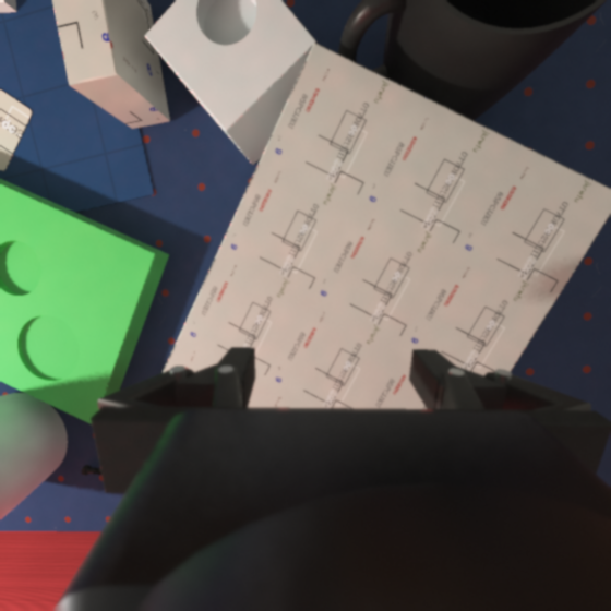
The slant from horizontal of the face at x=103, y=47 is 0 degrees.
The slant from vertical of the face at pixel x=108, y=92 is 0 degrees.
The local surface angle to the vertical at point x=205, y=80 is 90 degrees.
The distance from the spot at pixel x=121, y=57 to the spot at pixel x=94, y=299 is 16.1 cm.
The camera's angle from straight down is 8 degrees.
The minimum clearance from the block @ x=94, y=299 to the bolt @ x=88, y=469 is 4.9 cm.
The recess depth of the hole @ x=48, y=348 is 0.3 cm.
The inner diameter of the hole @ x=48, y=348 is 5.2 cm.
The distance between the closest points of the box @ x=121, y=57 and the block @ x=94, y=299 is 7.8 cm.
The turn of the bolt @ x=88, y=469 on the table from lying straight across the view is 2 degrees.
